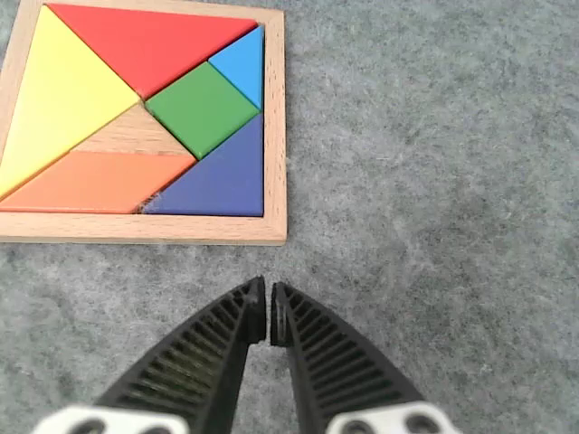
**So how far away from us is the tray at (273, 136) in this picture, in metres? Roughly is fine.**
0.18 metres

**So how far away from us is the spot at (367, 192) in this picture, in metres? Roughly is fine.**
0.18 metres

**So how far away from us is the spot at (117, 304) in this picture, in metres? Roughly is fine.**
0.15 metres

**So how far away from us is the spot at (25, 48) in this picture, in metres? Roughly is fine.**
0.18 metres

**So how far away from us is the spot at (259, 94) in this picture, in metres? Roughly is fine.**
0.19 metres

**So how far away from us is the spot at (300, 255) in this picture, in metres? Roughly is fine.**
0.17 metres

